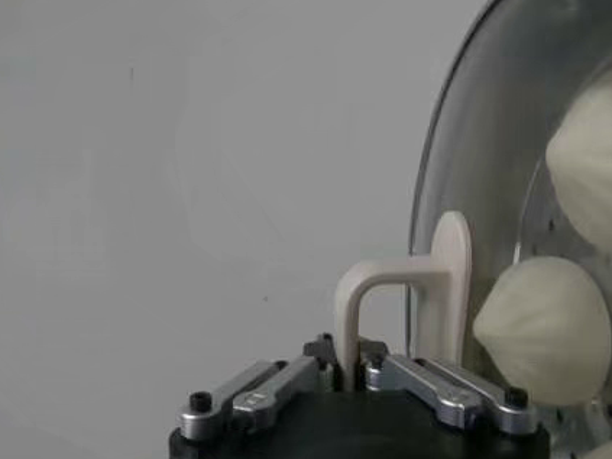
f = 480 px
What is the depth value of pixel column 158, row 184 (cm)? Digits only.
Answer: 48.9
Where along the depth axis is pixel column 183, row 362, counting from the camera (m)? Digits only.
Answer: 0.515
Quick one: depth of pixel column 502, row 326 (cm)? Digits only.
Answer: 24.0
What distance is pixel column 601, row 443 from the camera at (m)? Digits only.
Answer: 0.228
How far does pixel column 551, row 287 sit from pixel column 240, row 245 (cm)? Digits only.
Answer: 33.1
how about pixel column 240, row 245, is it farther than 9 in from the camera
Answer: Yep.
